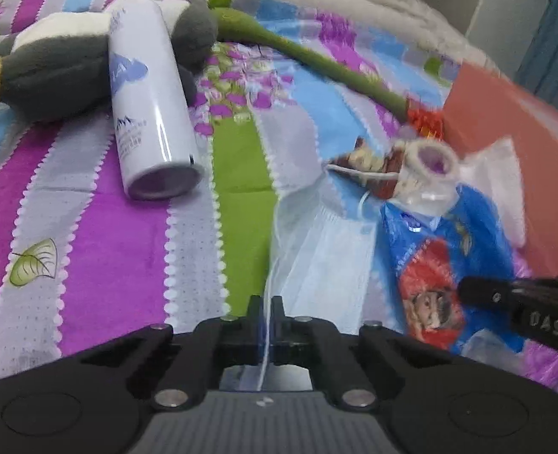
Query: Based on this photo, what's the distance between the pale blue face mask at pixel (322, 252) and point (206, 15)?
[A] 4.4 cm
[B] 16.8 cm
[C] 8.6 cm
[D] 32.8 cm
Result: D
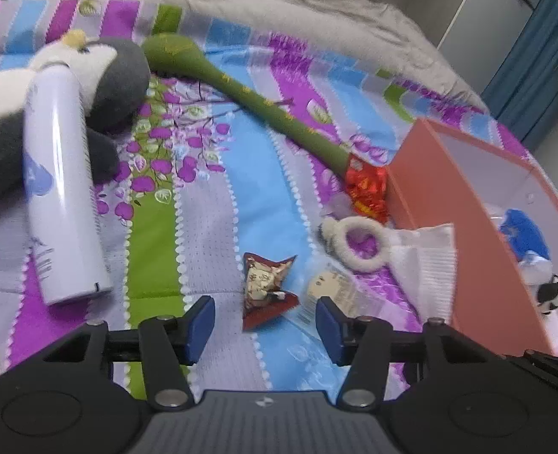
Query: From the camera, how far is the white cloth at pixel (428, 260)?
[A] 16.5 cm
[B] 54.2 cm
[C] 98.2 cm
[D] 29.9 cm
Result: D
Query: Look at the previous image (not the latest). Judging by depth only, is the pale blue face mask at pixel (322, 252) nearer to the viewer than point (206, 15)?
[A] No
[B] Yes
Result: B
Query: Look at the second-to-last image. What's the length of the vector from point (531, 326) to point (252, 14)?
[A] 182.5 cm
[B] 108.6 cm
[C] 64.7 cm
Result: C
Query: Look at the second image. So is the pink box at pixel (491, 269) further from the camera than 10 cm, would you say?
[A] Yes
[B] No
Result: A
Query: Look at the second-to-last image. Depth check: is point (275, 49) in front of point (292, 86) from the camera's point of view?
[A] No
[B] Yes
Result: A
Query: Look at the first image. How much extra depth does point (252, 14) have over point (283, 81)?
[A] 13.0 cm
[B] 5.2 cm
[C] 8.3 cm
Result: A
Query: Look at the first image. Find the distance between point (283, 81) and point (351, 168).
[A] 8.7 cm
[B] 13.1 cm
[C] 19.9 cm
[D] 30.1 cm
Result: C
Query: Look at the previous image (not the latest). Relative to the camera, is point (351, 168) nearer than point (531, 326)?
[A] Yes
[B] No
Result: B
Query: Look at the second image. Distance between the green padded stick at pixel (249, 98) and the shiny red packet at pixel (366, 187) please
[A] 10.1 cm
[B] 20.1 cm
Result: B
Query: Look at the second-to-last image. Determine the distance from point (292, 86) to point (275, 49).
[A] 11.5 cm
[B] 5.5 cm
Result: A
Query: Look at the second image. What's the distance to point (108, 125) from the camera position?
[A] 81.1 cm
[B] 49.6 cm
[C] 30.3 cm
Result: C
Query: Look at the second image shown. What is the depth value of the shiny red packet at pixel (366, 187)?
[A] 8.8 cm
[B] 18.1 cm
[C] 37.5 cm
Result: C
